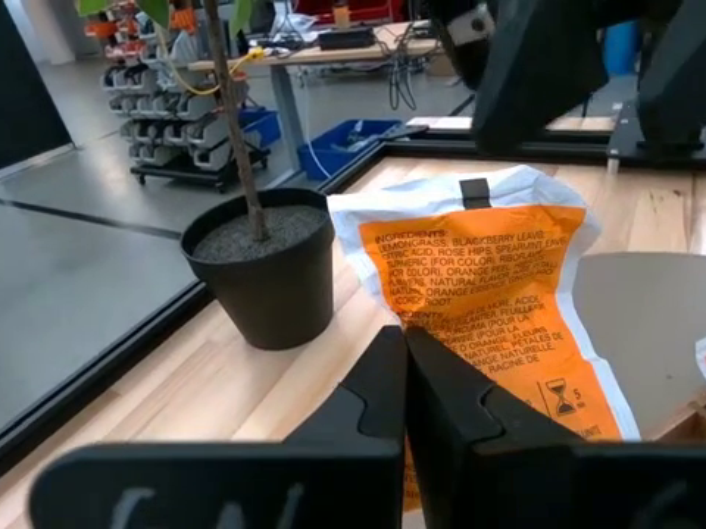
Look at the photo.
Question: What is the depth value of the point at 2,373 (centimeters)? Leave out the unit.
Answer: 177.7

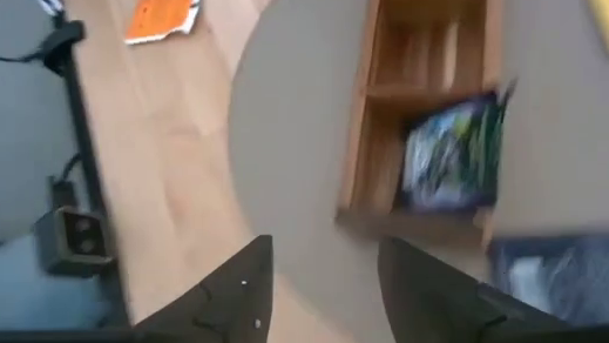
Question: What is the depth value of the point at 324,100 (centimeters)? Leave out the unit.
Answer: 29.2

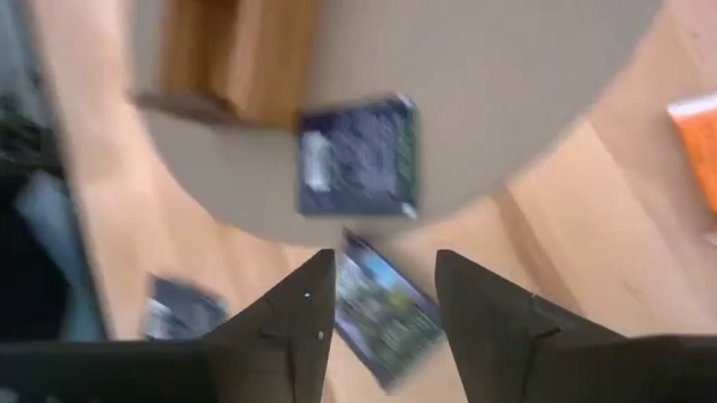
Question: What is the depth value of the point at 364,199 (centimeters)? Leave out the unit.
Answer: 20.1

